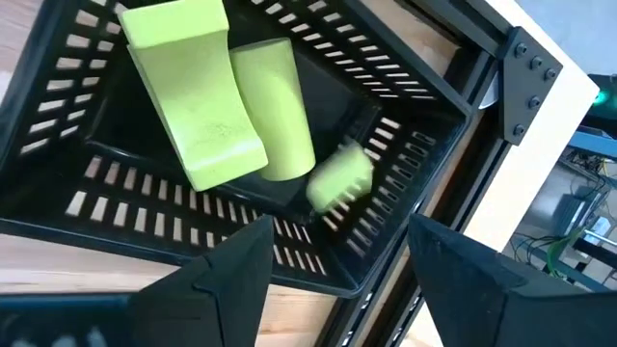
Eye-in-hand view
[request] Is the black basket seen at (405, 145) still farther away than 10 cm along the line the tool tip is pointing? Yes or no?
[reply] No.
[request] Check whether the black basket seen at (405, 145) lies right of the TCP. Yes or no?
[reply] Yes.
